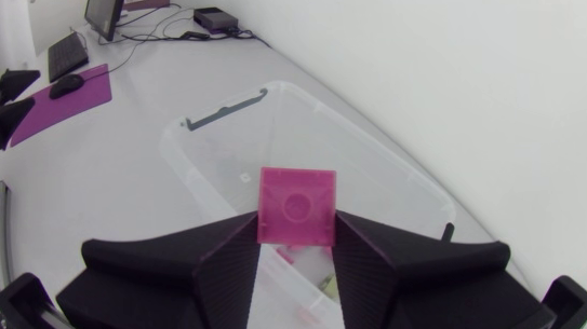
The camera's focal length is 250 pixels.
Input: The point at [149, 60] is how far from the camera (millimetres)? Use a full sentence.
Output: The point at [149, 60] has a depth from the camera of 626 mm.
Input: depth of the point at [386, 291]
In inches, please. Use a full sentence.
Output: The point at [386, 291] sits 1.8 in from the camera.
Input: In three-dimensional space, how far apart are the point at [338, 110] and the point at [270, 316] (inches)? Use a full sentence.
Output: The point at [270, 316] lies at a distance from the point at [338, 110] of about 19.9 in.
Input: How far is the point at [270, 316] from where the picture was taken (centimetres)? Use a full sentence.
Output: The distance from the camera to the point at [270, 316] is 27.8 cm.
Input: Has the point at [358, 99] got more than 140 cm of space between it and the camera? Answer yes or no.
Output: no
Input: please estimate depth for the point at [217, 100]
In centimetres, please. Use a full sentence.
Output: From the viewpoint of this photo, the point at [217, 100] is 54.9 cm away.
